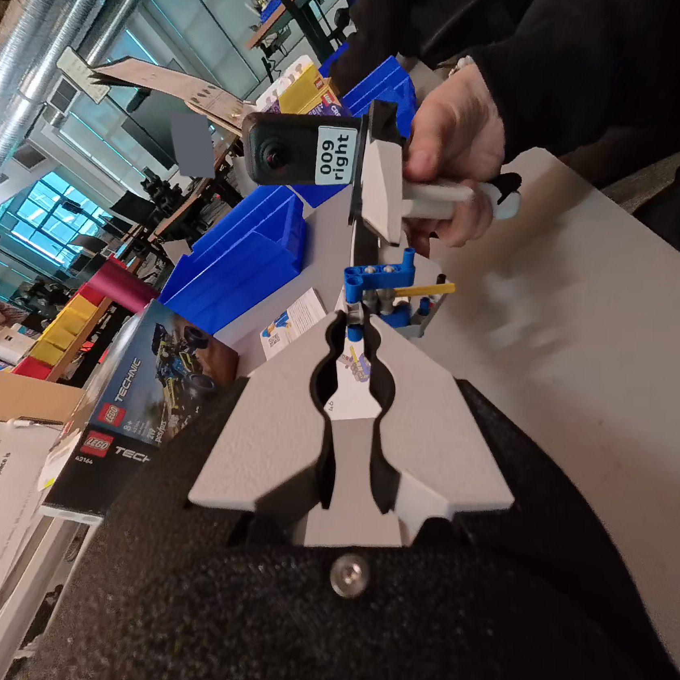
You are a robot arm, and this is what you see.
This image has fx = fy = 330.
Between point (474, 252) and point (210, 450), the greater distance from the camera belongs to point (474, 252).
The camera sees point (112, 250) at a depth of 507.6 centimeters.
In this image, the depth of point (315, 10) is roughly 387.2 centimeters.
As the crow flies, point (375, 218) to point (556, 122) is 20.5 centimeters.
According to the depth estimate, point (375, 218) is 14.5 centimeters from the camera.
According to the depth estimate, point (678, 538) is 13.6 centimeters from the camera.
